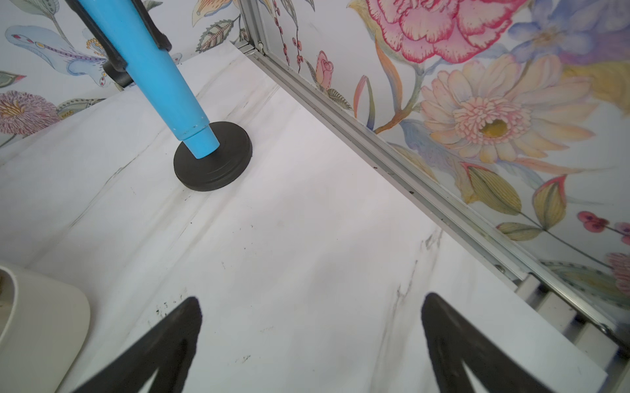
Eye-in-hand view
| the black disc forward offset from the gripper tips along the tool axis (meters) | 0.21 |
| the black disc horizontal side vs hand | left |
